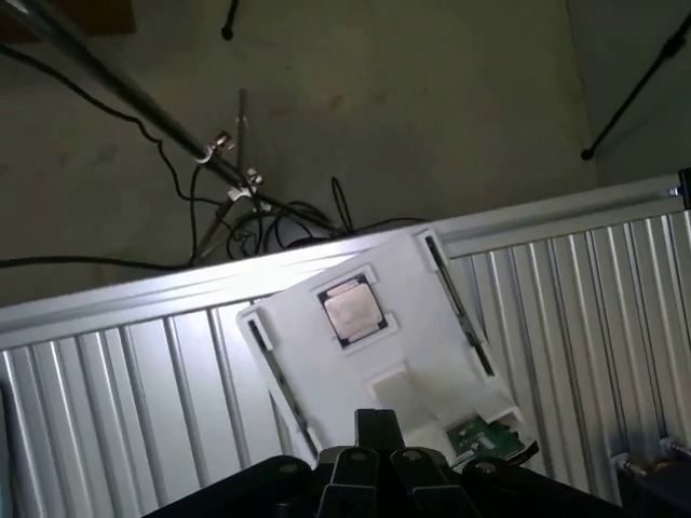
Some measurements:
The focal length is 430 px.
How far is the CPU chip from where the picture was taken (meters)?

Close to 0.370 metres.

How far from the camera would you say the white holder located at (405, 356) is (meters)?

0.386 metres, roughly.

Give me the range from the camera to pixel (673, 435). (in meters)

Maybe 0.415 metres.

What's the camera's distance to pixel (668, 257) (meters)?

Estimated at 0.415 metres.

